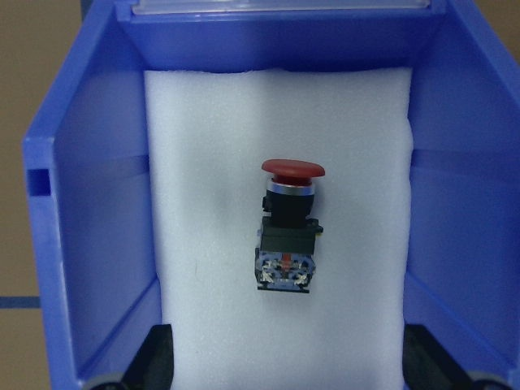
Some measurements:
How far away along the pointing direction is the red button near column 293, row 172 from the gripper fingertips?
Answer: 6.1 cm from the fingertips.
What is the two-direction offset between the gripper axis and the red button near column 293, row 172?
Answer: Shift 0.5 cm right and 6.5 cm up.
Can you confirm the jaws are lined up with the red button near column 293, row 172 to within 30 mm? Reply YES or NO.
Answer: NO
